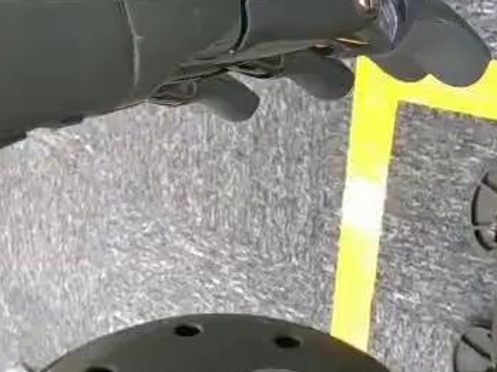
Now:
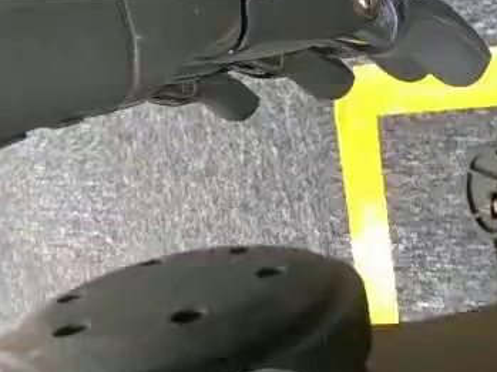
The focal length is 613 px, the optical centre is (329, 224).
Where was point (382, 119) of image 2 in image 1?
[402, 104]
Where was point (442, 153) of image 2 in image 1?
[455, 156]
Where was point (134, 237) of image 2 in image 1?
[117, 152]
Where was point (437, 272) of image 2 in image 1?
[421, 270]
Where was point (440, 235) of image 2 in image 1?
[433, 236]
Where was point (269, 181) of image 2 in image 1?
[271, 136]
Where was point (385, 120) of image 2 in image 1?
[405, 106]
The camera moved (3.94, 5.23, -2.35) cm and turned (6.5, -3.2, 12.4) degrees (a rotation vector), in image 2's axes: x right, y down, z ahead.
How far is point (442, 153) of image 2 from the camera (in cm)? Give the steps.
Match in image 1: (455, 156)
Lens distortion: small
With the camera's turn undone = (455, 156) rotated by (-6.5, 3.2, -12.4) degrees = (479, 196)
Disparity in y = 196 - 153 = 43 px
Pixels from centre = 196 - 224 = -28 px
Depth = (focal length * move down - pixels from centre * move ahead) / disparity = (613 * 5.23 - (-28) * (-2.35)) / 43 = (3205.99 - 65.8) / 43 = 3140.19 / 43 = 73.0 cm
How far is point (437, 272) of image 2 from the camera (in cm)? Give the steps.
Match in image 1: (421, 270)
Lens distortion: small
With the camera's turn undone = (421, 270) rotated by (-6.5, 3.2, -12.4) degrees = (473, 316)
Disparity in y = 316 - 272 = 44 px
Pixels from centre = 316 - 224 = 92 px
Depth = (focal length * move down - pixels from centre * move ahead) / disparity = (613 * 5.23 - 92 * (-2.35)) / 44 = (3205.99 - (-216.2)) / 44 = 3422.19 / 44 = 77.8 cm
